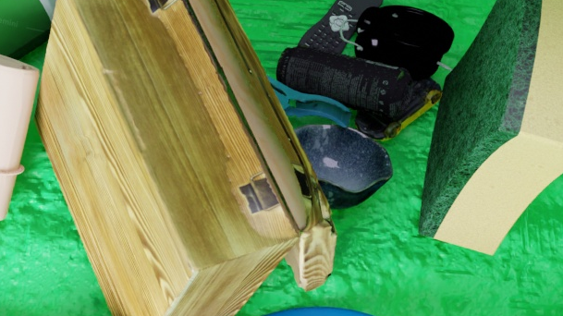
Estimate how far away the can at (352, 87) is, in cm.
88.0
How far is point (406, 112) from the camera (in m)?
0.89
